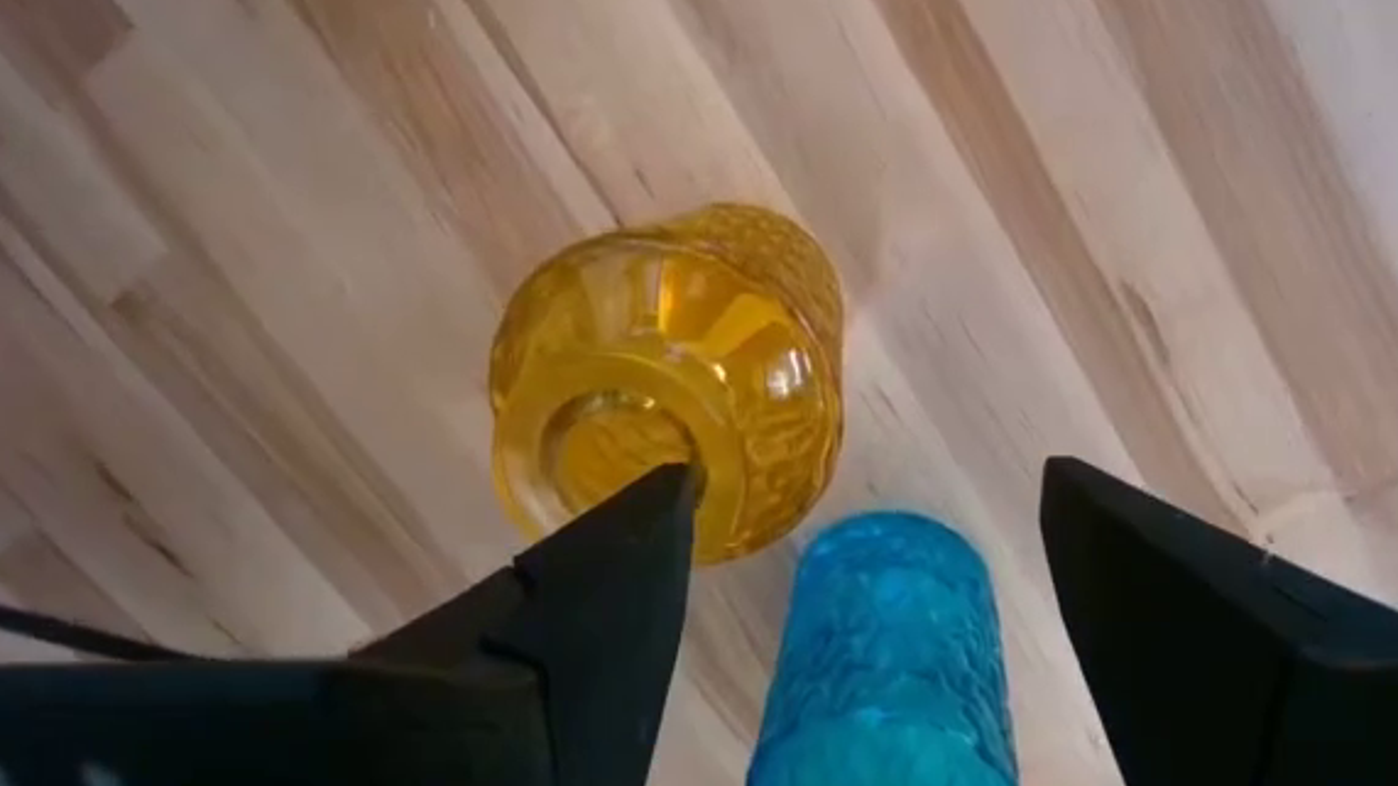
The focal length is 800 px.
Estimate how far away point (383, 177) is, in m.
0.23
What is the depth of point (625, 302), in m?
0.14
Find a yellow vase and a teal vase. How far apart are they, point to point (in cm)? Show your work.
Yellow vase: pixel (669, 383), depth ≈ 13.0 cm
Teal vase: pixel (887, 650), depth ≈ 18.9 cm
Difference in the image plane ≈ 7.8 cm
Depth difference = 18.9 − 13.0 = 5.9 cm
Distance = √(difference in the image plane² + depth difference²) = √(7.8² + 5.9²) = 9.8 cm
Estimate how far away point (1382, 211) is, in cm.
19.5
